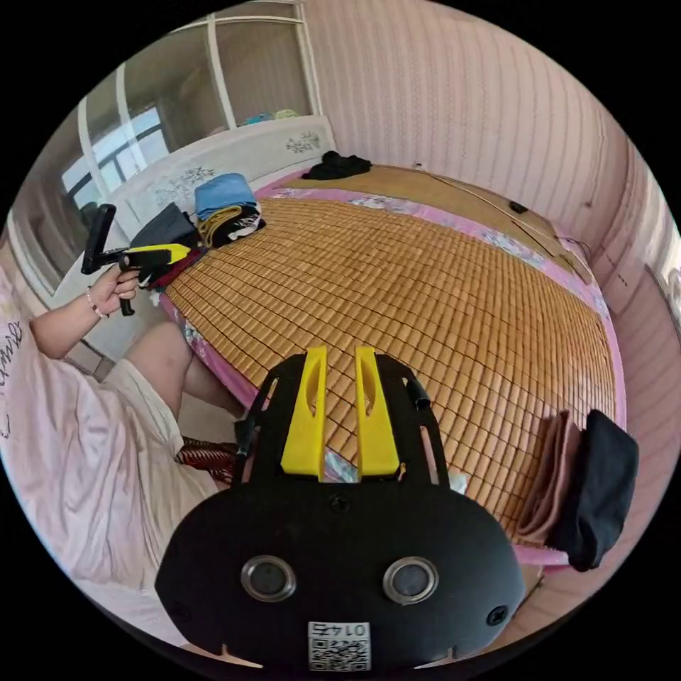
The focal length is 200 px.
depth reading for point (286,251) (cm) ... 52.9
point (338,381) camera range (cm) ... 31.2
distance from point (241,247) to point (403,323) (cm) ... 59.0
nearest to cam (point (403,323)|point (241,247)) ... point (403,323)
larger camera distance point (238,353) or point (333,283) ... point (333,283)
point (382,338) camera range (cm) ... 34.9
